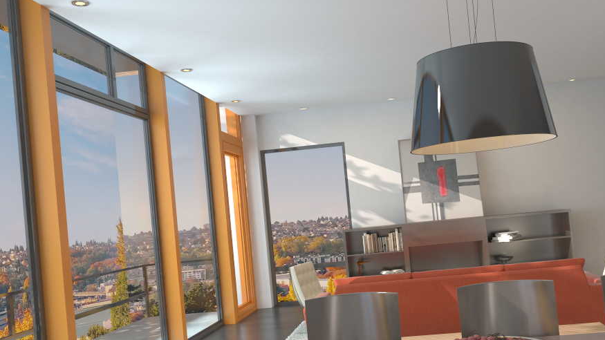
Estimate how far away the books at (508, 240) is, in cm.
927.4
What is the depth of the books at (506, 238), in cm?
927.5
